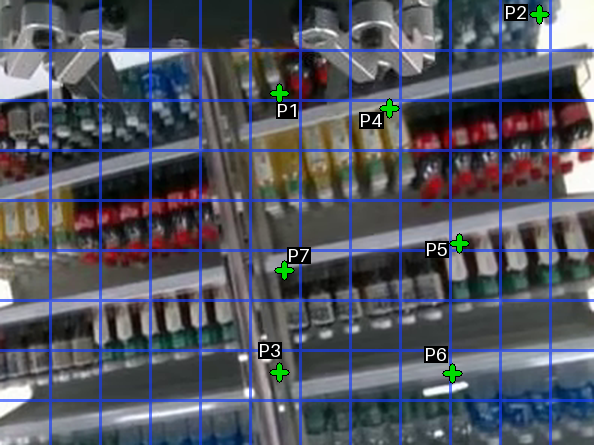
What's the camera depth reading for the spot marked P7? roughly 1.33 m
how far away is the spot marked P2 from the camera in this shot roughly 1.31 m
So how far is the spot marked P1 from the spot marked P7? roughly 0.52 m
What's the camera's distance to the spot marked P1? roughly 1.45 m
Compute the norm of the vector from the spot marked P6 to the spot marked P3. roughly 0.43 m
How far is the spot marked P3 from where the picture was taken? roughly 1.24 m
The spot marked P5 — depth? roughly 1.30 m
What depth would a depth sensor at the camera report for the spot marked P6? roughly 1.26 m
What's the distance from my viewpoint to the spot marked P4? roughly 1.30 m
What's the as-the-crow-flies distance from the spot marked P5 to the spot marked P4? roughly 0.39 m
